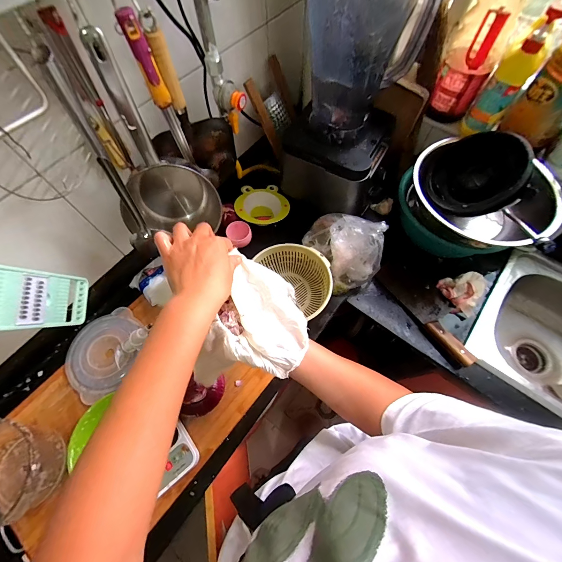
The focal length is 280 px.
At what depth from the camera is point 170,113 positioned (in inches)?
18.54

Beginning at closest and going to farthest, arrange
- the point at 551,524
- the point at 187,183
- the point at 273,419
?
the point at 551,524 → the point at 187,183 → the point at 273,419

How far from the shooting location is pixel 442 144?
2.096 feet

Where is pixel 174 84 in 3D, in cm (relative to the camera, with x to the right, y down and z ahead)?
(-17.3, -31.9, 44.8)

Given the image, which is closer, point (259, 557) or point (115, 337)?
point (259, 557)

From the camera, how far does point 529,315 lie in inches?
32.52

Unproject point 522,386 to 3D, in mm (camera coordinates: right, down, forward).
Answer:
(522, 228, 599)

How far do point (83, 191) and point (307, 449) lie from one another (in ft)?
2.026

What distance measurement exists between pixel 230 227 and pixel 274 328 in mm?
429

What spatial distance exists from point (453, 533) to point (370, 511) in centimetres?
5.8

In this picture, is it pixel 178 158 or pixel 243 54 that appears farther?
pixel 243 54

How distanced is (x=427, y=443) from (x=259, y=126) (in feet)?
2.568

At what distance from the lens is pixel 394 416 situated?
0.354 m

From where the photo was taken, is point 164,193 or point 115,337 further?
point 115,337

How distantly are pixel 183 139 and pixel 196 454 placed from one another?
611mm

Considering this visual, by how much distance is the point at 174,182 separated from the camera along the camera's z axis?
728 mm

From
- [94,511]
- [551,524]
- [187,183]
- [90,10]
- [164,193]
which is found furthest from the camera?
[187,183]

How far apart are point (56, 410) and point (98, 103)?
62.1 cm

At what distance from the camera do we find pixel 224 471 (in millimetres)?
1100

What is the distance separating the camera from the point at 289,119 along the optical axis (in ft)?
2.657

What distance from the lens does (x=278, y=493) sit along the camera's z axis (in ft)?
1.153

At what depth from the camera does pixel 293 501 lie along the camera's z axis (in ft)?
0.886

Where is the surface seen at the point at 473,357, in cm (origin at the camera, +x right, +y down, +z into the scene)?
(42.9, 17.1, 61.7)
